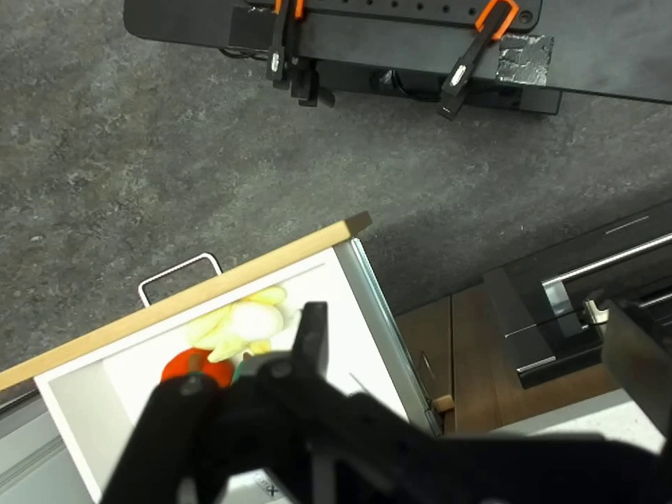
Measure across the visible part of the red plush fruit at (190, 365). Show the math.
Actual size ≈ 8.2 cm
Edge pixels: (167, 363), (233, 370)
Size in pixels = √((233 − 167)² + (370 − 363)²) = 66 px
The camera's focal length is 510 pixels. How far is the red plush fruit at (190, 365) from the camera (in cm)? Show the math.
Distance from the camera = focal length × actual size ÷ size in pixels = 510 × 8.2 ÷ 66 = 63.4 cm
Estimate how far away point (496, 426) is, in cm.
51.6
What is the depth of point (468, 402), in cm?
59.5
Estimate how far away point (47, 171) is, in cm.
149.0
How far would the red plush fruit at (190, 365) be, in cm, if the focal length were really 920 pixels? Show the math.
Distance from the camera = focal length × actual size ÷ size in pixels = 920 × 8.2 ÷ 66 = 114.3 cm
